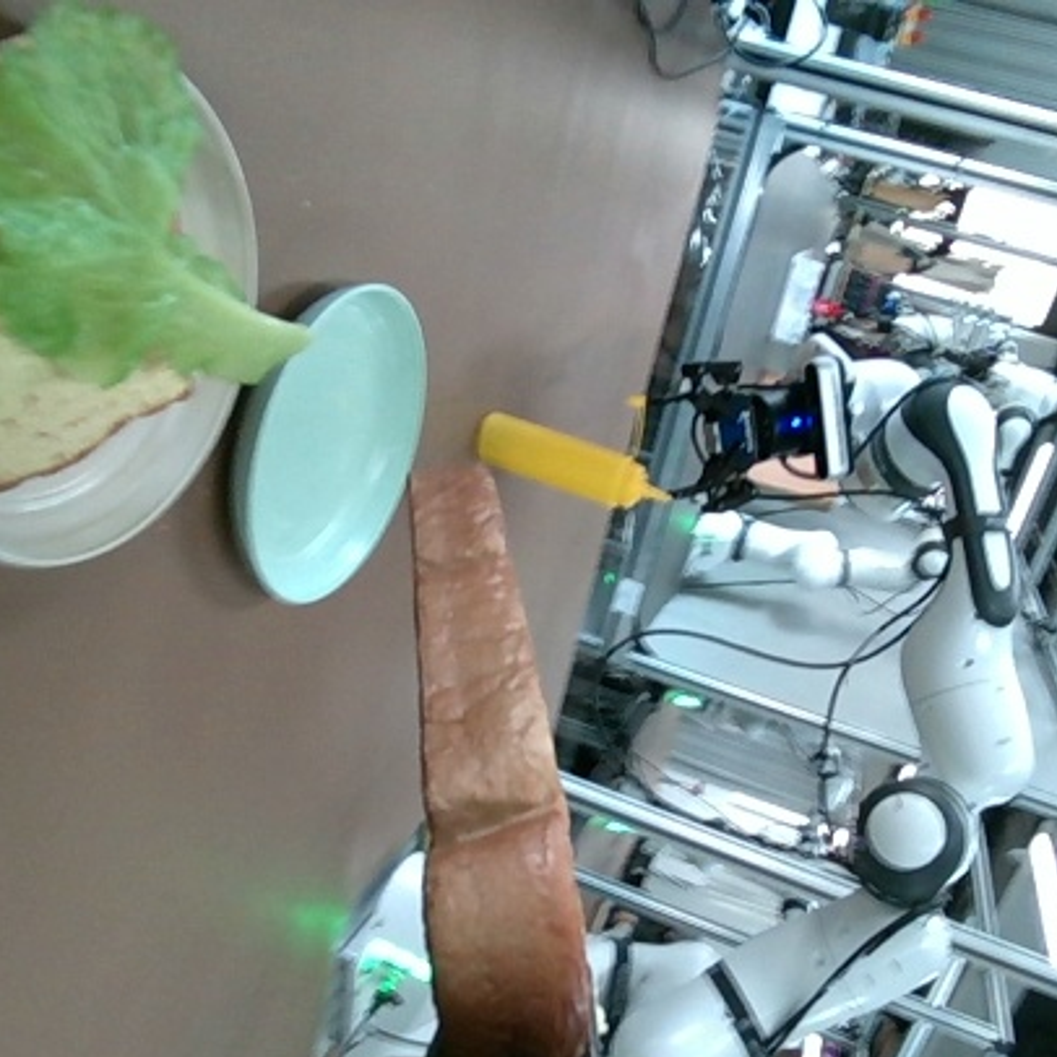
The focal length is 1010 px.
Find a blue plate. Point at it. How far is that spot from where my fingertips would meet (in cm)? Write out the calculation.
Where the fingertips would meet: pixel (523, 1017), depth ≈ 16.4 cm
Blue plate: pixel (331, 428), depth ≈ 63.9 cm
Ahead = object depth - fingertip depth = 63.9 - 16.4 = 47.5 cm
Right of the fingertips ≈ -15.1 cm
Down from the fingertips ≈ -19.4 cm
Straight-line distance = sqrt(ahead^2 + right^2 + down^2) = sqrt(47.5^2 + (-15.1)^2 + (-19.4)^2) = 53.5 cm
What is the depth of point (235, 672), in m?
0.638
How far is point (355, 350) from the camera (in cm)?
63.1
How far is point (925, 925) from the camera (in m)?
1.057
